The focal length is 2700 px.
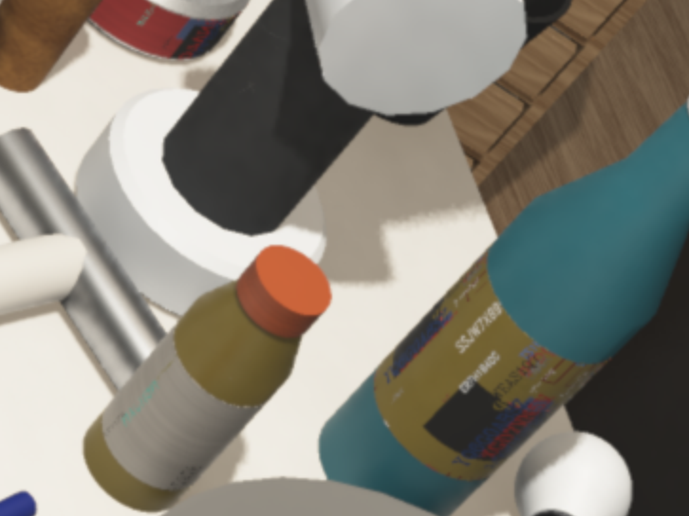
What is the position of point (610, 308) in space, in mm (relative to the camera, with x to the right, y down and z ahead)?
(93, 18, 946)

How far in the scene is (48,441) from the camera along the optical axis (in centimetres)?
96.0

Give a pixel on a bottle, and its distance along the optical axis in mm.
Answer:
[543,306], 950 mm

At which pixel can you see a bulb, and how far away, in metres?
[568, 507], 1.041 metres

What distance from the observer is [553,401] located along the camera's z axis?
982 millimetres

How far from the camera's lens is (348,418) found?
1024mm

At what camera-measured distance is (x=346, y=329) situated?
1094 millimetres

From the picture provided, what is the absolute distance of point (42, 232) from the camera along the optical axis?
99.9 centimetres

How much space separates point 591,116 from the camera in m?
2.92

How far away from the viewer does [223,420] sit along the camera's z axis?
0.93 metres

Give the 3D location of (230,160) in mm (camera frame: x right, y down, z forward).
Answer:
(-43, -37, 1013)

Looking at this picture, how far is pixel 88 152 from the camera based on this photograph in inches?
41.60
